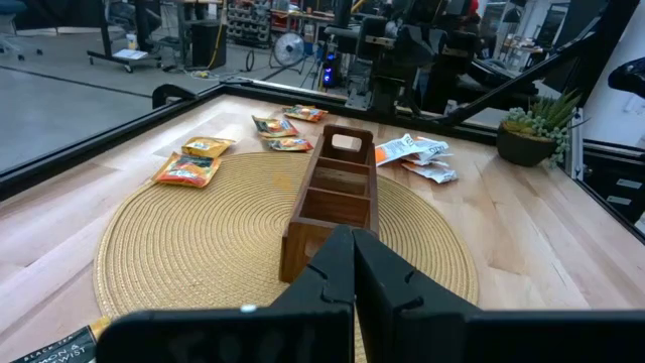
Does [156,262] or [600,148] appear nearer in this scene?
[156,262]

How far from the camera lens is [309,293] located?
63mm

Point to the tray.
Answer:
(338, 187)

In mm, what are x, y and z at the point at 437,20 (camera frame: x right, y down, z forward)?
(175, -255, 504)

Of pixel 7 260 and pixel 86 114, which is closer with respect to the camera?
pixel 7 260

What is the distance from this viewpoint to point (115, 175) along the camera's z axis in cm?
39.3

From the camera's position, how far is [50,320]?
22.2cm

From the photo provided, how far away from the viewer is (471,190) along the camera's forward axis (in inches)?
19.75

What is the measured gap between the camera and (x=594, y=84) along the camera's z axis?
0.647 meters

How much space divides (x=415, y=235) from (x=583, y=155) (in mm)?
499

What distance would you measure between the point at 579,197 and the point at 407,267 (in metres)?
0.604

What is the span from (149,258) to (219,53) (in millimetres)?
3829

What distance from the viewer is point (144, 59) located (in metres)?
3.605

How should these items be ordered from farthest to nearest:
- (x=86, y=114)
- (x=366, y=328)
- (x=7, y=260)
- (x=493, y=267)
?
1. (x=86, y=114)
2. (x=493, y=267)
3. (x=7, y=260)
4. (x=366, y=328)

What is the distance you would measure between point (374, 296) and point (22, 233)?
0.357 meters

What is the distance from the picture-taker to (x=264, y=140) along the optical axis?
0.548 m

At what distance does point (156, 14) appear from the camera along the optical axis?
11.696 feet

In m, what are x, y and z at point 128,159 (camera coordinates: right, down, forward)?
(-0.262, -0.033, 0.432)
